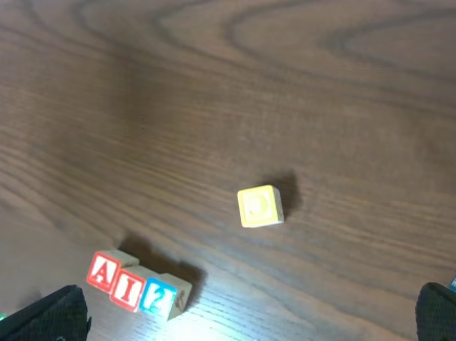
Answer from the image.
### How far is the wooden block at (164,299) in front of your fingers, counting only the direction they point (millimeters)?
Approximately 147 mm

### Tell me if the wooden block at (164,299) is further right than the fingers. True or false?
False

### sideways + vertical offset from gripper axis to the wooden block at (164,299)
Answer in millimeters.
Left: 70 mm; down: 133 mm

